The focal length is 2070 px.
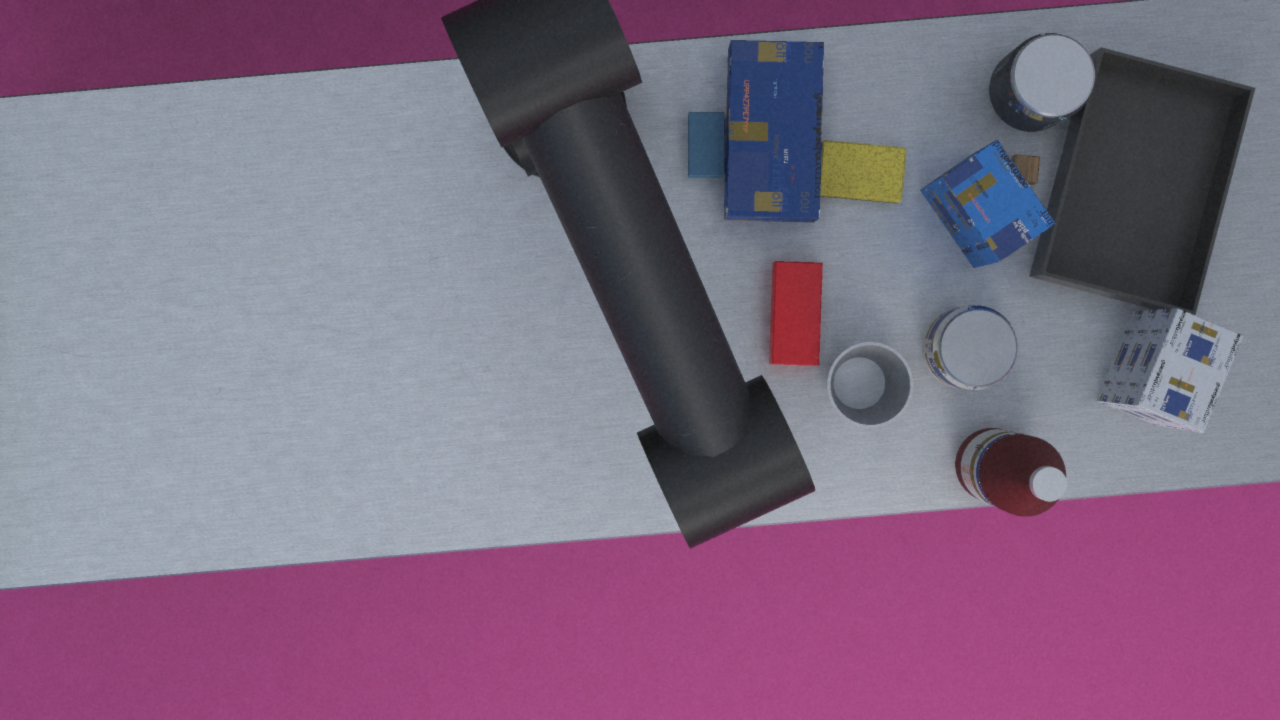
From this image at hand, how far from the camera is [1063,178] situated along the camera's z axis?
2071 millimetres

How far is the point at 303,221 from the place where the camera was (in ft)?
6.96

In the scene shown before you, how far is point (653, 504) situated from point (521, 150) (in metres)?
0.40

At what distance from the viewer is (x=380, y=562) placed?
273.5 centimetres

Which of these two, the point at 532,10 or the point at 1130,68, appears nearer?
the point at 532,10

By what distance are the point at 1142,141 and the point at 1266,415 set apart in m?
0.31

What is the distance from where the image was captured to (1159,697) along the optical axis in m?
2.73

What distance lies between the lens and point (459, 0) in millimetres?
2730

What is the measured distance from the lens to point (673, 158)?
2.12 metres

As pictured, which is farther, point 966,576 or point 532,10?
point 966,576

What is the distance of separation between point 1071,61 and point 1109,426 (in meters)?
0.38

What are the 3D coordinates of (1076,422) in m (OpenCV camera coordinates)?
(0.447, 0.064, 2.120)

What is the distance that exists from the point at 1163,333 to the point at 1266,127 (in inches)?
11.97

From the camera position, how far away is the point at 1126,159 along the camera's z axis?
6.940ft

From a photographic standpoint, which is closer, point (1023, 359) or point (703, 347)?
point (703, 347)

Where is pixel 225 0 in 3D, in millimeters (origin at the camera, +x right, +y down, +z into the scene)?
(-547, -474, 2730)

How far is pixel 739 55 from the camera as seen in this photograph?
6.720ft
